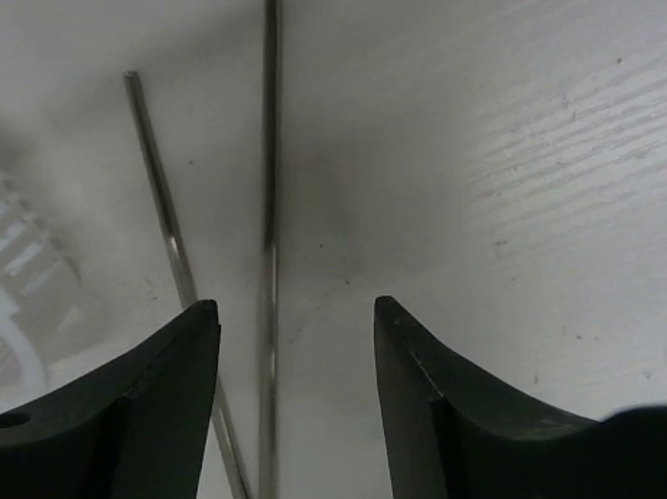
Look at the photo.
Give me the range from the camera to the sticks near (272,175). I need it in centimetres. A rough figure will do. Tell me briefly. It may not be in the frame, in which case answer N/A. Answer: Approximately 15 cm.
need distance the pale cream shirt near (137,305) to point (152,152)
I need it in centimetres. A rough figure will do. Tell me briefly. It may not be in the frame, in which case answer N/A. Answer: N/A
